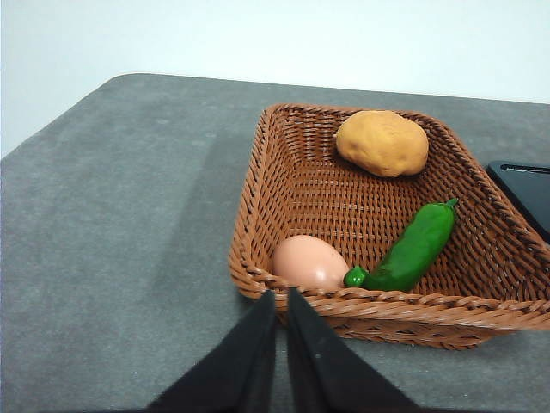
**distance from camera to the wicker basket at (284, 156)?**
40.7 centimeters

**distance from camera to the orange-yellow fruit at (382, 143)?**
37.4 centimeters

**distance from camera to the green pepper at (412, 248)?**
28.1 centimeters

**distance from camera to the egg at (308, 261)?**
25.1 centimeters

